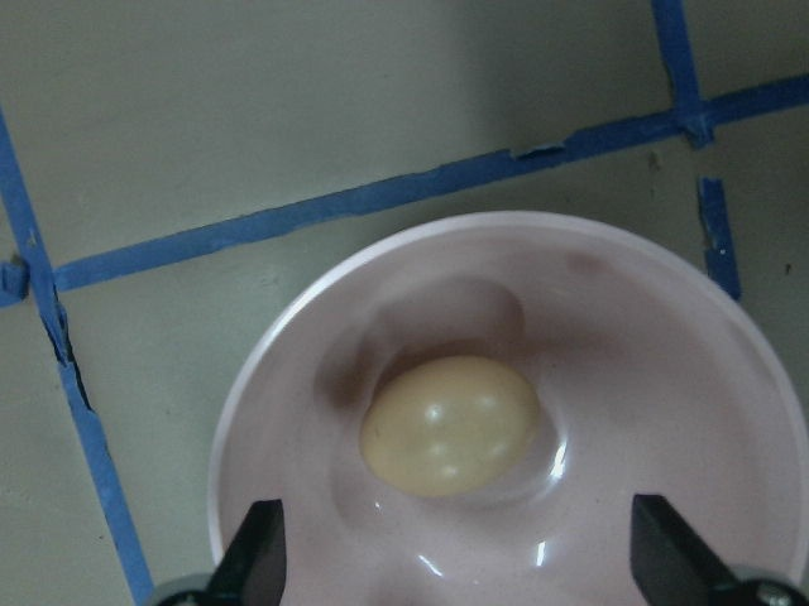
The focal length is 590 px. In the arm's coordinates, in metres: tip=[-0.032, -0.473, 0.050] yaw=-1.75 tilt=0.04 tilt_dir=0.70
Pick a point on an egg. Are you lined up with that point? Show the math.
Egg: at (453, 422)
Spot straight below the gripper: (451, 487)
Offset right in the picture ≈ 0.000 m
Offset up in the picture ≈ 0.020 m
Picture right, in the arm's axes = (cos(yaw), sin(yaw)) = (cos(-1.75), sin(-1.75)) = (-0.178, -0.984)
Picture up, in the arm's axes = (-sin(yaw), cos(yaw)) = (0.984, -0.178)
Move = offset right * picture right + offset up * picture up = 0.000 * (-0.178, -0.984) + 0.020 * (0.984, -0.178) = (0.020, -0.004) m
Target = tip + move = (-0.032, -0.473) + (0.020, -0.004) = (-0.012, -0.477) m
Distance to move = sqrt(0.020^2 + (-0.004)^2) = 0.02040 m
Lined up (within 0.02 m)? 0.02040 >= 0.02, so no
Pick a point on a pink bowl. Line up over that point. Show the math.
Pink bowl: at (666, 394)
Spot straight below the gripper: (451, 487)
Offset right in the picture ≈ 0.066 m
Offset up in the picture ≈ 0.027 m
Picture right, in the arm's axes = (cos(yaw), sin(yaw)) = (cos(-1.75), sin(-1.75)) = (-0.178, -0.984)
Picture up, in the arm's axes = (-sin(yaw), cos(yaw)) = (0.984, -0.178)
Move = offset right * picture right + offset up * picture up = 0.066 * (-0.178, -0.984) + 0.027 * (0.984, -0.178) = (0.015, -0.070) m
Target = tip + move = (-0.032, -0.473) + (0.015, -0.070) = (-0.017, -0.543) m
Distance to move = sqrt(0.015^2 + (-0.070)^2) = 0.072 m
Lined up before moving (within 0.02 m)? 0.072 >= 0.02, so no
